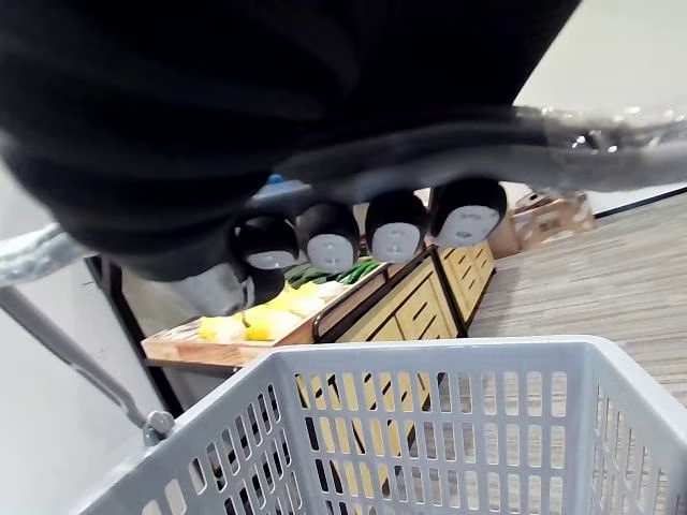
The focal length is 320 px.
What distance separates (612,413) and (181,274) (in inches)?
8.21

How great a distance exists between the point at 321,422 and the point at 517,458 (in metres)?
0.16

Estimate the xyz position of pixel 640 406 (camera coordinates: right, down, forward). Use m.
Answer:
(0.128, 0.057, 0.133)

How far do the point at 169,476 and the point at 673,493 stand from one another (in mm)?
245

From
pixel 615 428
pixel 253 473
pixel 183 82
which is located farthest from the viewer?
pixel 253 473

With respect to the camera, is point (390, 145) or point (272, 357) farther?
point (272, 357)

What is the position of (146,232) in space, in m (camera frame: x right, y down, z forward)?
(-0.037, -0.007, 0.064)

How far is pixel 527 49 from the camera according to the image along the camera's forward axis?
0.06m

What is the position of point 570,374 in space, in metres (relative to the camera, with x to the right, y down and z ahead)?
(0.157, 0.070, 0.215)

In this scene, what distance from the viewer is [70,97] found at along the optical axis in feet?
0.14

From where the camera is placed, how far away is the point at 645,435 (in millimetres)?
127

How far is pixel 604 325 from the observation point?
1191mm

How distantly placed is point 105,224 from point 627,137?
0.10 m

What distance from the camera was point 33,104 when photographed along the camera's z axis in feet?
0.14

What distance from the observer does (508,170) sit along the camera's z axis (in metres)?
0.07

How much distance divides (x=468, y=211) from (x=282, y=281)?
0.196 ft

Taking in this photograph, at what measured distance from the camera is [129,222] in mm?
61

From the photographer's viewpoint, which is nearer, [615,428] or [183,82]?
[183,82]

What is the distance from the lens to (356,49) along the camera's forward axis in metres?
0.06

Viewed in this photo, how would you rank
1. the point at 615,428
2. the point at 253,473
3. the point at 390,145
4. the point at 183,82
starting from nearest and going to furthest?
1. the point at 183,82
2. the point at 390,145
3. the point at 615,428
4. the point at 253,473

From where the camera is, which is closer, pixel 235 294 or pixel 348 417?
pixel 235 294

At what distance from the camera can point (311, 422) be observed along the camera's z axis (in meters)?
0.31

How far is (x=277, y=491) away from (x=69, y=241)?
0.869ft
